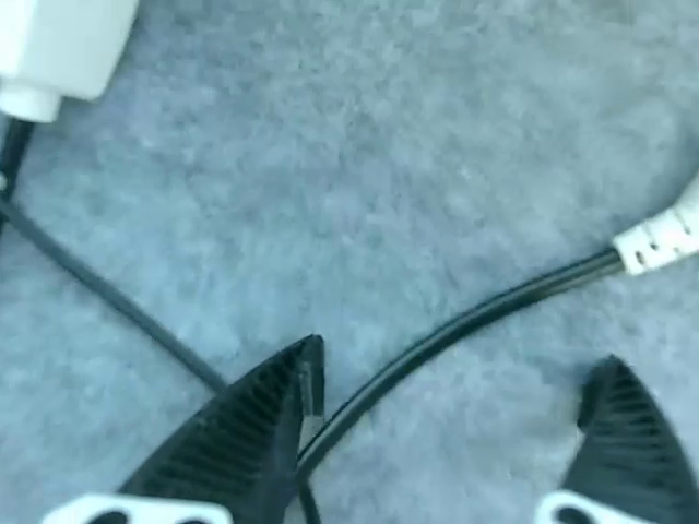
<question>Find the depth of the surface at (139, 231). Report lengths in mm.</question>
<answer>Maybe 123 millimeters.</answer>
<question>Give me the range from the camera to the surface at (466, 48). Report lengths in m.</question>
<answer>Estimated at 0.117 meters.</answer>
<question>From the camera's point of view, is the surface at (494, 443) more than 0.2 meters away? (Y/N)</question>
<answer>N</answer>
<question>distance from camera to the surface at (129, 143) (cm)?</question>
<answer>12.2 centimeters from the camera.</answer>
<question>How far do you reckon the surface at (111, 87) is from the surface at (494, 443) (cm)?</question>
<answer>Close to 12.8 centimeters.</answer>
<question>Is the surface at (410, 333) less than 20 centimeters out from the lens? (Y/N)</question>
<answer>Y</answer>
